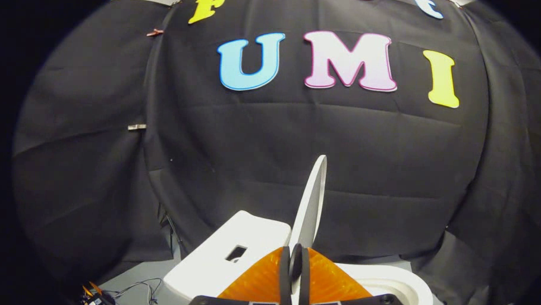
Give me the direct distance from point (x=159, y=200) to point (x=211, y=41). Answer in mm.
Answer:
The straight-line distance between point (x=159, y=200) and point (x=211, y=41) is 1175 millimeters.
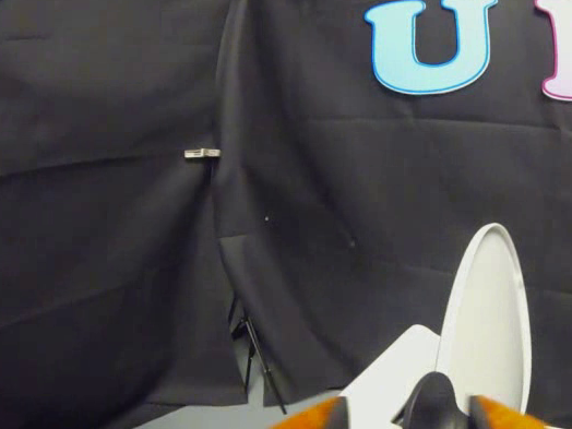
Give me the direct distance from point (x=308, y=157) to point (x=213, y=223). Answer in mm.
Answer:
The straight-line distance between point (x=308, y=157) and point (x=213, y=223) is 455 millimeters.
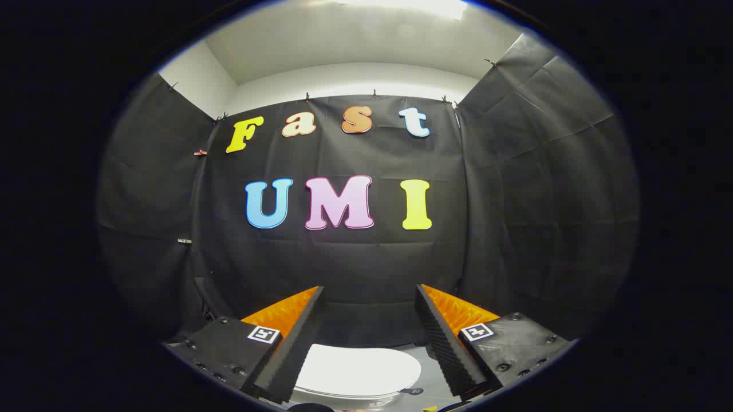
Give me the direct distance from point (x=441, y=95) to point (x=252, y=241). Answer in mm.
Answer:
The straight-line distance between point (x=441, y=95) and point (x=252, y=241) is 1988 millimeters.
